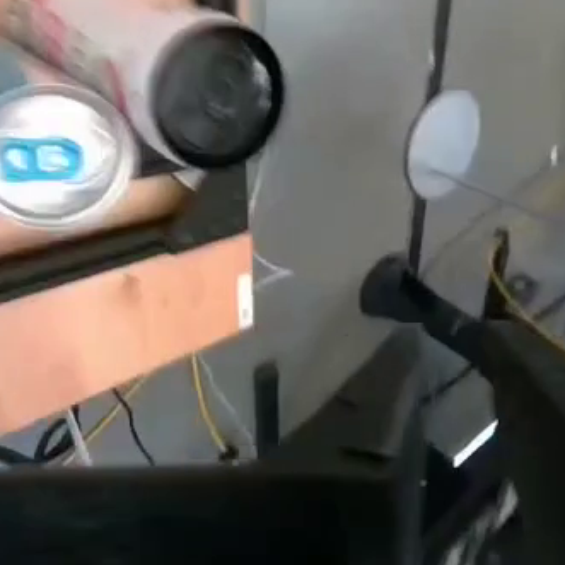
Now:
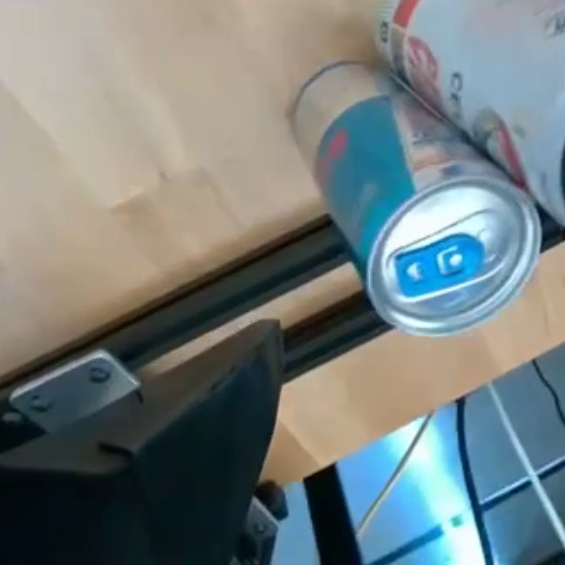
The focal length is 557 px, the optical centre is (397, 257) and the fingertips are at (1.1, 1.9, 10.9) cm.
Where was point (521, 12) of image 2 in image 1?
[138, 0]
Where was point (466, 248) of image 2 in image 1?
[67, 151]
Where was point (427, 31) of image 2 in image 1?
[58, 7]
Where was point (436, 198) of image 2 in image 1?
[43, 100]
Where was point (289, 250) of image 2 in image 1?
out of view
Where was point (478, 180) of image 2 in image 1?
[86, 96]
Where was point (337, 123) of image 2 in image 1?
out of view
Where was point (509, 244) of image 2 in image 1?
[107, 163]
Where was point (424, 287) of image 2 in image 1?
[21, 176]
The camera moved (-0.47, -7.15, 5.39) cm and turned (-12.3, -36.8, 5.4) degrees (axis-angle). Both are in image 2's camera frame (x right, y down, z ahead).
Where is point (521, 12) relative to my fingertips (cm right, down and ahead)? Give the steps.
In image 1: (138, 0)
Lens distortion: small
With the camera's turn undone = (138, 0) rotated by (12.3, 36.8, -5.4) degrees = (478, -121)
Parallax in y = -121 - 12 = -133 px
Pixels from centre = -121 - 257 = -378 px
Depth = (focal length * move down - pixels from centre * move ahead) / parallax = (557 * (-7.15) - (-378) * 5.39) / (-133) = (-3982.55 - (-2037.42)) / (-133) = -1945.13 / (-133) = 14.6 cm
Right of the camera = (x - centre x) * depth / focal length = (521 - 397) * 14.6 / 557 = 3.3 cm
Down from the camera = (y - centre y) * depth / focal length = (12 - 257) * 14.6 / 557 = -6.4 cm
From the fingertips = (right, down, depth) - fingertips = (3.3, -6.4, 14.6) - (1.1, 1.9, 10.9) = (2.2, -8.3, 3.7) cm
Between the fingers? no
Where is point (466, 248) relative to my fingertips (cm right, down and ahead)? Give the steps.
In image 1: (67, 151)
Lens distortion: small
With the camera's turn undone = (67, 151) rotated by (12.3, 36.8, -5.4) degrees = (438, 55)
Parallax in y = 55 - 248 = -193 px
Pixels from centre = 55 - 257 = -202 px
Depth = (focal length * move down - pixels from centre * move ahead) / parallax = (557 * (-7.15) - (-202) * 5.39) / (-193) = (-3982.55 - (-1088.78)) / (-193) = -2893.77 / (-193) = 15.0 cm
Right of the camera = (x - centre x) * depth / focal length = (466 - 397) * 15.0 / 557 = 1.9 cm
Down from the camera = (y - centre y) * depth / focal length = (248 - 257) * 15.0 / 557 = -0.2 cm
From the fingertips = (right, down, depth) - fingertips = (1.9, -0.2, 15.0) - (1.1, 1.9, 10.9) = (0.8, -2.1, 4.1) cm
Between the fingers? no
